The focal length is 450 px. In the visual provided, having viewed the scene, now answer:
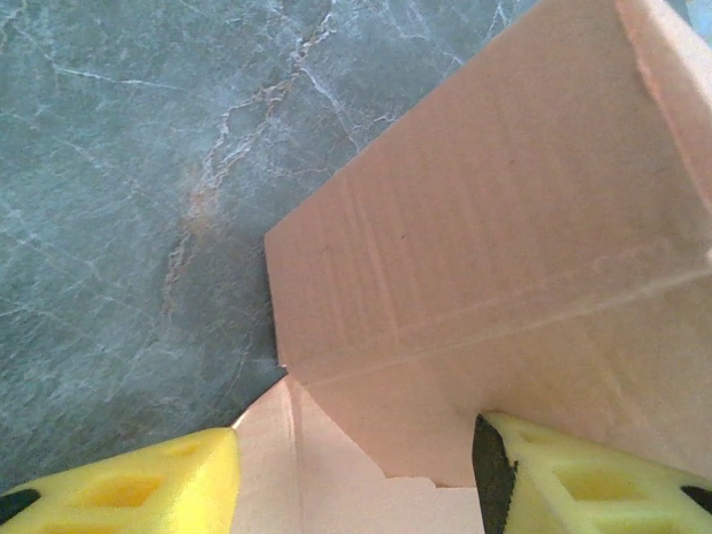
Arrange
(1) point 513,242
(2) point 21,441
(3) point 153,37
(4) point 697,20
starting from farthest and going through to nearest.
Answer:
(4) point 697,20
(3) point 153,37
(2) point 21,441
(1) point 513,242

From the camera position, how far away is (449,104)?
3.07 inches

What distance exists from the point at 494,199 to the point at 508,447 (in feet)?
0.130

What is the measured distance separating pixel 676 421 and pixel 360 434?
8.3 cm

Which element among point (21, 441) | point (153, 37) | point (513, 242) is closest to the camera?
point (513, 242)

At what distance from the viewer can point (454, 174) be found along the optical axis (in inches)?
3.04

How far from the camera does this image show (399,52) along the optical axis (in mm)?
180

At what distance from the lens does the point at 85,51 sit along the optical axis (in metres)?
0.109

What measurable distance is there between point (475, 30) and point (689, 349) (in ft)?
0.658

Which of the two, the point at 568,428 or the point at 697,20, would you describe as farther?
the point at 697,20

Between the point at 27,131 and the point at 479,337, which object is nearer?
the point at 479,337

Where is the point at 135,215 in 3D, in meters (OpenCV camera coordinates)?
(-0.055, -0.013, 0.112)

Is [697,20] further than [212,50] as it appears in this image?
Yes

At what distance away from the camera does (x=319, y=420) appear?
0.449 ft

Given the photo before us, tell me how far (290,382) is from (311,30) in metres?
0.117

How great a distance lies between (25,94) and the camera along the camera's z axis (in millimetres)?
100

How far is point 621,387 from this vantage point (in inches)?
2.74

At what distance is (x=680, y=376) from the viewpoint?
63 mm

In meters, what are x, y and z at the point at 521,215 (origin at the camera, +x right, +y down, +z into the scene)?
(0.025, -0.008, 0.068)

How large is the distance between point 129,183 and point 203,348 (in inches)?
1.81

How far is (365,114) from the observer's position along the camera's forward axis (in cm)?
16.5

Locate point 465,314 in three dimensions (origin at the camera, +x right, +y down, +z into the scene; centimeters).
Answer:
(1.9, 0.8, 7.7)

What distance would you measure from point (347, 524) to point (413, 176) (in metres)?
0.110
